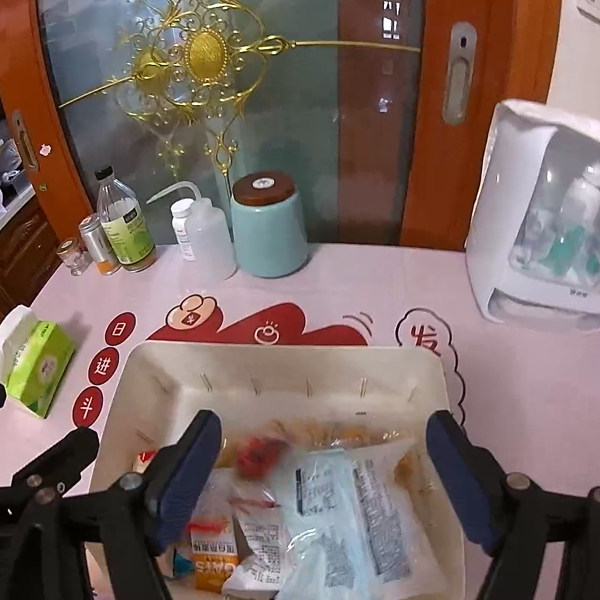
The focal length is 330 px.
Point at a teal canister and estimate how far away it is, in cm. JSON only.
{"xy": [269, 226], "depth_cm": 41.9}
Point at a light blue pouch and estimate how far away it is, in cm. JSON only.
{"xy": [344, 520], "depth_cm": 20.5}
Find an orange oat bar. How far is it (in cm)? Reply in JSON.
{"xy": [210, 563], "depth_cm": 22.4}
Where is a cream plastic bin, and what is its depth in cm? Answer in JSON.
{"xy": [290, 354], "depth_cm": 31.2}
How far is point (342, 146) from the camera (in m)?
0.46
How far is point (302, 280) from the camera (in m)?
0.49
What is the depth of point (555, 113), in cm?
22.4
